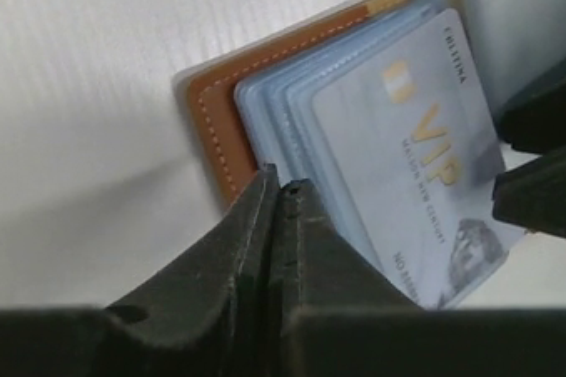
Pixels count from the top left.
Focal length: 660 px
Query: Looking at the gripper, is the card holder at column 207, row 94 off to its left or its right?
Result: left
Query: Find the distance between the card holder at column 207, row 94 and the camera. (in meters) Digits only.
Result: 0.165
